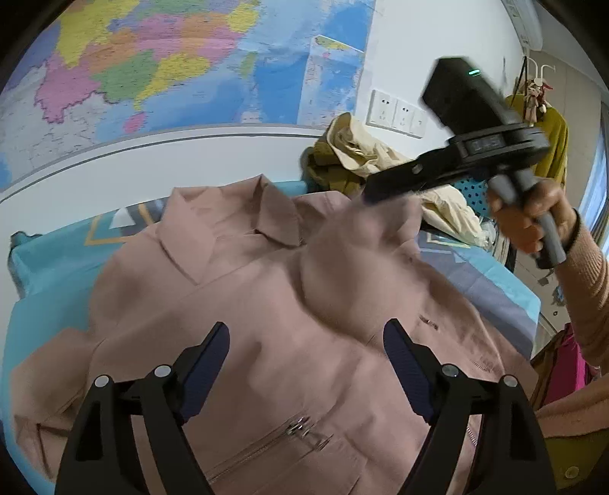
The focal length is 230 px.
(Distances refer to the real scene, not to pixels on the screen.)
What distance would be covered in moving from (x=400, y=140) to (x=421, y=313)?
0.483 m

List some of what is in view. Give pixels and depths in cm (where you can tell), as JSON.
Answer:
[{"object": "coat rack", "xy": [540, 99]}, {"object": "wall map", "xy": [171, 68]}, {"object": "blue-covered bed", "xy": [57, 273]}, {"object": "large dusty-pink jacket", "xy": [266, 304], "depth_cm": 23.3}, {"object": "pink sleeve", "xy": [350, 266]}]

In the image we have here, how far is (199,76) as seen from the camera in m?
0.238

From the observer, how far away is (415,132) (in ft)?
1.785

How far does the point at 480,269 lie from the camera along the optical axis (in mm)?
402

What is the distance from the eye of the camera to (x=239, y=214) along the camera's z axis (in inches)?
14.21

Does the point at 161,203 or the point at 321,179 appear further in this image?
the point at 321,179

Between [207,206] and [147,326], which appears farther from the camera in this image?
[207,206]

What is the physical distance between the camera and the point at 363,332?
0.222 m

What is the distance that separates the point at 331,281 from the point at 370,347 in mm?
79

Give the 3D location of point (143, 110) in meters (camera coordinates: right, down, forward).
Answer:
(-0.231, -0.212, 0.223)

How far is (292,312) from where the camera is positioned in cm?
23.3

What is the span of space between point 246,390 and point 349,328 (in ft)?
0.381

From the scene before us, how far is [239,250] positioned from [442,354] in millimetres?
284

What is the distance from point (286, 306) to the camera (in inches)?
9.32

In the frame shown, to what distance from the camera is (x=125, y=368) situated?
14.0 centimetres

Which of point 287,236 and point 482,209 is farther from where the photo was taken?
point 482,209

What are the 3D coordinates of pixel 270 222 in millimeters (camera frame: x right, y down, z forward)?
(-51, -55, 342)
